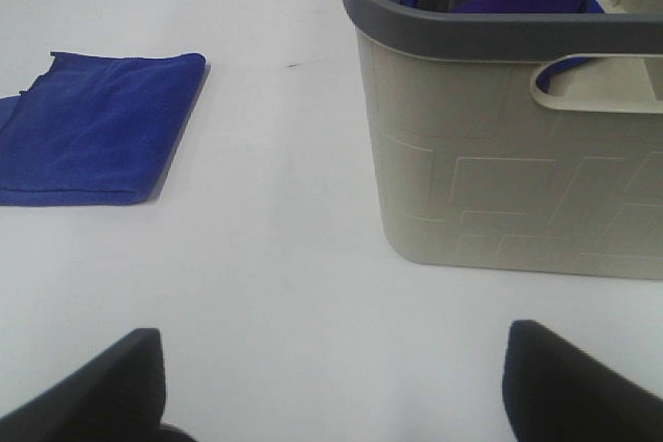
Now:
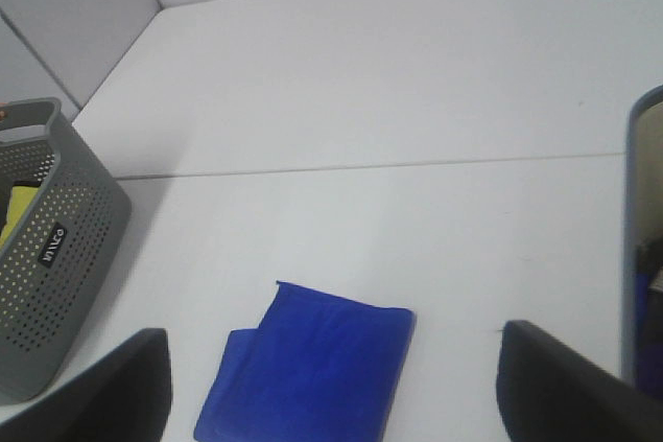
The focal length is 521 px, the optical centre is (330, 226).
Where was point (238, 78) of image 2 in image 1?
out of view
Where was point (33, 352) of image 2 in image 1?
out of view
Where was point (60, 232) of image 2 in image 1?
out of view
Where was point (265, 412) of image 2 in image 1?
[34, 155]
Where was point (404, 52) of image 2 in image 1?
out of view
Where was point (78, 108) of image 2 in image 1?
out of view
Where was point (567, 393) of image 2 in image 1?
on the gripper
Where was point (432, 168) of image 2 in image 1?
out of view
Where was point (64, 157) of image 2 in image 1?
out of view
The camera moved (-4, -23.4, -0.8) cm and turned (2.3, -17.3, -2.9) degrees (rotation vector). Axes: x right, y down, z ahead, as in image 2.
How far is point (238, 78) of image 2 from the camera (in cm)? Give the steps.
In image 1: out of view, so can't triangulate
Depth ≈ 90.7 cm
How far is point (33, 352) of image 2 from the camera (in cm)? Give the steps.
In image 1: out of view, so can't triangulate
Depth ≈ 57.7 cm
